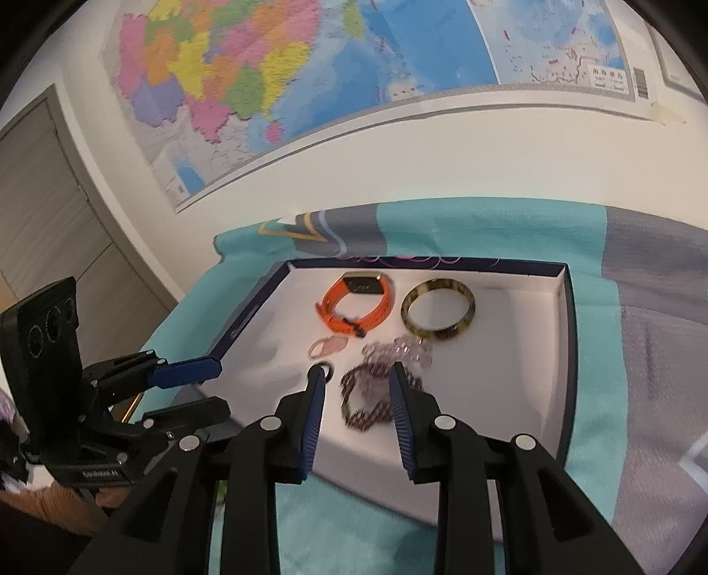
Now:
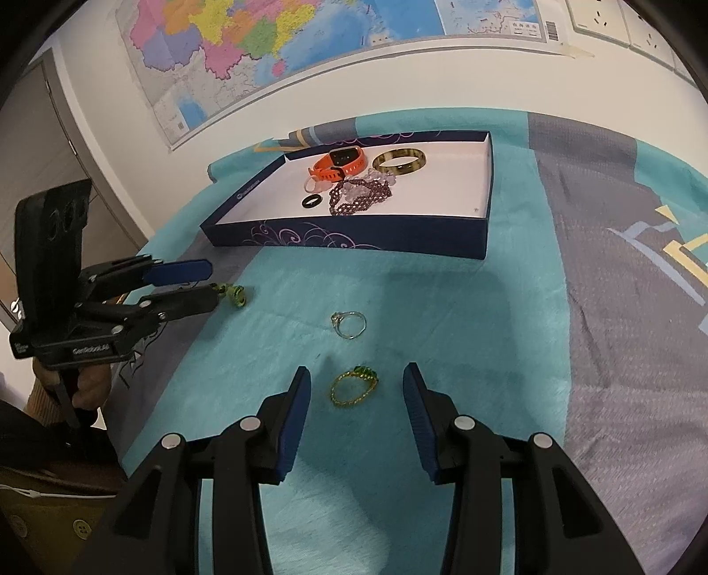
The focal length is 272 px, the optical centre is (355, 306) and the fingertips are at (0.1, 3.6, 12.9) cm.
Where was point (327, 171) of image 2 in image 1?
[339, 324]
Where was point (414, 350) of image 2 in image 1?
out of view
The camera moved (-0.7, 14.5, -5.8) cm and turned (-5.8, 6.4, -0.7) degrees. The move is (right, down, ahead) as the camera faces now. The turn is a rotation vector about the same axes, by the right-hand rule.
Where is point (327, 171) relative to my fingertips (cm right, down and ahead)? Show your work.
Same point in image 1: (339, 324)
Lens distortion: too large to triangulate
Depth: about 28.2 cm
Right of the camera: about -3.2 cm
Down from the camera: about -15.3 cm
From the fingertips = (right, down, depth) - fingertips = (-3.2, -15.3, 28.2) - (0.1, 3.6, 12.9) = (-3.3, -18.9, 15.3) cm
Between the fingers? no
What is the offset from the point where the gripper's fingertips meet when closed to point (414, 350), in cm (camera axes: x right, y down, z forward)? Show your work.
Same point in image 1: out of view, so can't triangulate
Depth: about 13.6 cm
Right of the camera = (x - centre x) * depth / focal length = (414 - 355) * 13.6 / 272 = 2.9 cm
Down from the camera = (y - centre y) * depth / focal length = (350 - 306) * 13.6 / 272 = 2.2 cm
From the fingertips = (right, down, depth) - fingertips = (2.9, 2.2, 13.6) - (0.1, 3.6, 12.9) = (2.8, -1.4, 0.7) cm
Between the fingers? maybe
